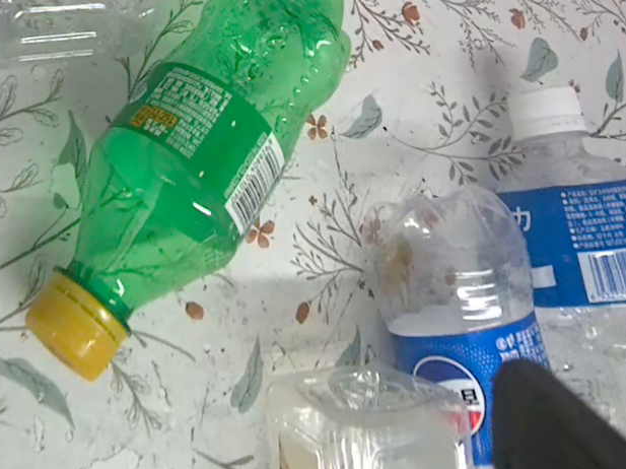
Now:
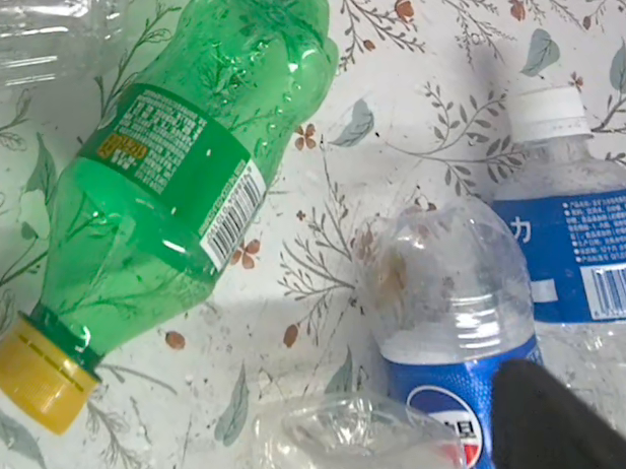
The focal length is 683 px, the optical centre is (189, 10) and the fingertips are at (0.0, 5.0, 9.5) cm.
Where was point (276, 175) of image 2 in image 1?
[291, 158]
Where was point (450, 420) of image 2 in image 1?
[455, 388]
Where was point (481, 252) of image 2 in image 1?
[483, 231]
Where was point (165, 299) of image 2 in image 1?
[185, 271]
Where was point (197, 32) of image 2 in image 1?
[219, 21]
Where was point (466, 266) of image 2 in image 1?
[468, 243]
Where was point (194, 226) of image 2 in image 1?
[220, 190]
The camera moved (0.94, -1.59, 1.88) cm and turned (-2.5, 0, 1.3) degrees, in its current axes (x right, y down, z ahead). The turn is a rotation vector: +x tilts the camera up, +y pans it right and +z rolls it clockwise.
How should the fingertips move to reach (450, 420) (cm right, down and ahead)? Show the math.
In image 1: (455, 388)
Lens distortion: small
Corrected for the turn = (455, 388) rotated by (2.5, 0, -1.3) degrees = (457, 344)
Parallax in y = 344 - 420 = -76 px
Pixels from centre = 344 - 10 = 334 px
Depth = (focal length * move down - pixels from centre * move ahead) / parallax = (683 * (-1.59) - 334 * 1.88) / (-76) = (-1085.97 - 627.92) / (-76) = -1713.89 / (-76) = 22.6 cm
Right of the camera ~ 8.7 cm
Down from the camera ~ 12.8 cm
Offset = (right, down, depth) - fingertips = (8.7, 12.8, 22.6) - (0.0, 5.0, 9.5) = (8.7, 7.8, 13.1) cm
Between the fingers? no
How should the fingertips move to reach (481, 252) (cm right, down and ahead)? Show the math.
In image 1: (483, 231)
Lens distortion: small
Corrected for the turn = (483, 231) rotated by (2.5, 0, -1.3) degrees = (484, 192)
Parallax in y = 192 - 252 = -60 px
Pixels from centre = 192 - 10 = 182 px
Depth = (focal length * move down - pixels from centre * move ahead) / parallax = (683 * (-1.59) - 182 * 1.88) / (-60) = (-1085.97 - 342.16) / (-60) = -1428.13 / (-60) = 23.8 cm
Right of the camera ~ 10.2 cm
Down from the camera ~ 7.9 cm
Offset = (right, down, depth) - fingertips = (10.2, 7.9, 23.8) - (0.0, 5.0, 9.5) = (10.2, 2.9, 14.3) cm
Between the fingers? no
